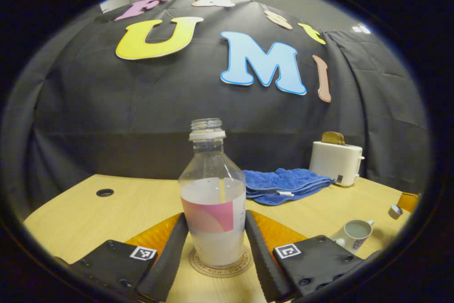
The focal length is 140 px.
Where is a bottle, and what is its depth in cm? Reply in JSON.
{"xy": [212, 179], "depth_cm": 10.5}
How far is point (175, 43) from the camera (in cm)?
38.0
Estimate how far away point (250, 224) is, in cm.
10.8
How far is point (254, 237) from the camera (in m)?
0.09
